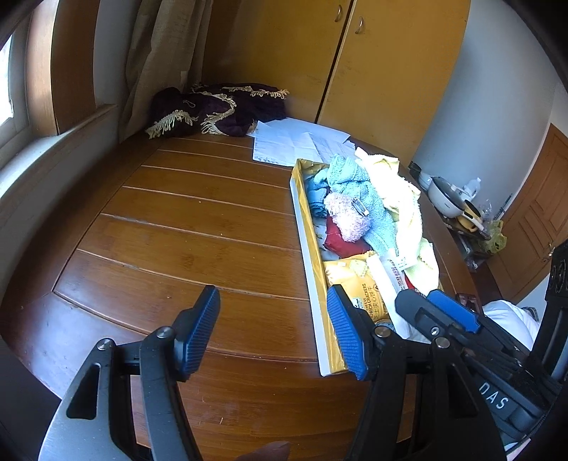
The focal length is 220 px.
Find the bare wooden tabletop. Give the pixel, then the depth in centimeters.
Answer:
(185,227), 24.7 centimeters

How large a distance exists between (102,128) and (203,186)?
0.268m

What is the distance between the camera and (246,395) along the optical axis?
0.142 metres

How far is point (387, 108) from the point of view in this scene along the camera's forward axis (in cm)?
58.3

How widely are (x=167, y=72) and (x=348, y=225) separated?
494 mm

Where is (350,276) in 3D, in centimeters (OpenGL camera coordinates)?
(6.6, -3.8, -17.8)

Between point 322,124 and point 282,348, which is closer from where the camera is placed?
point 282,348

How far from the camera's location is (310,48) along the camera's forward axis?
1.557 feet

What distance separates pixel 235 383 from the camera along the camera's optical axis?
0.482 ft

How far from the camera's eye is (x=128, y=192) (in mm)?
265

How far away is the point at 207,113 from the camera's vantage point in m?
0.428

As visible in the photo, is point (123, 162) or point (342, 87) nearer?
point (123, 162)

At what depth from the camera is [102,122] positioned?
0.283m

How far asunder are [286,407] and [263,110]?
0.628m

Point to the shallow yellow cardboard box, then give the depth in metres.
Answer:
(305,227), 0.234 metres

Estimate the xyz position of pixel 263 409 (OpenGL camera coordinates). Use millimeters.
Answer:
(-9, -144, -136)

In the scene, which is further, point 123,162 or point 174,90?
point 174,90

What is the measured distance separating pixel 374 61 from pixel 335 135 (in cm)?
29.6

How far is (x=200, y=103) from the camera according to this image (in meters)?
0.433
